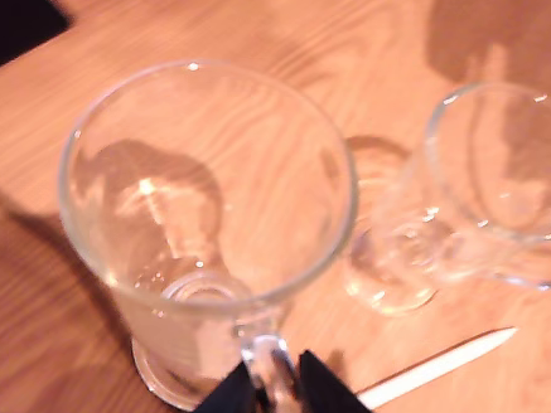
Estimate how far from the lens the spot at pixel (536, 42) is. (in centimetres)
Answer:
39.1cm.
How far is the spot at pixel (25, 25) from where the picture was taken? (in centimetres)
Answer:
32.2cm.
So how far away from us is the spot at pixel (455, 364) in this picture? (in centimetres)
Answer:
27.9cm.
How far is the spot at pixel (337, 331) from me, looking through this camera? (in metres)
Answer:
0.281m.
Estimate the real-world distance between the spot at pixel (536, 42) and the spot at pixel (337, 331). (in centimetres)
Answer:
24.7cm.
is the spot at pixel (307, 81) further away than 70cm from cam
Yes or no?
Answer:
No.
